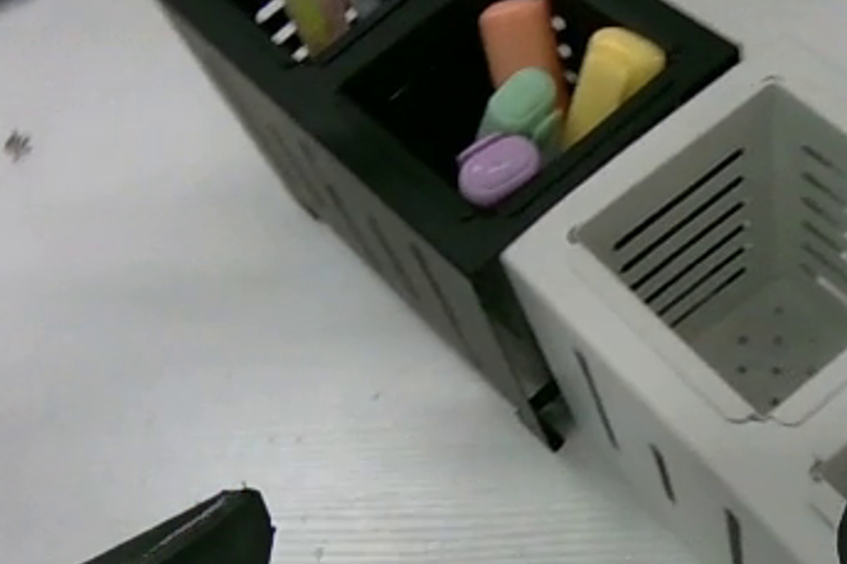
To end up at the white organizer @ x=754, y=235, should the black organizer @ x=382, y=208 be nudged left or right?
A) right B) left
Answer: A)
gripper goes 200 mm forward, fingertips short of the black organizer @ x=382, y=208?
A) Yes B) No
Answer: B)
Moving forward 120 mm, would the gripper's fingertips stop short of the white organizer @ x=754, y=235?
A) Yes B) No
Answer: A)
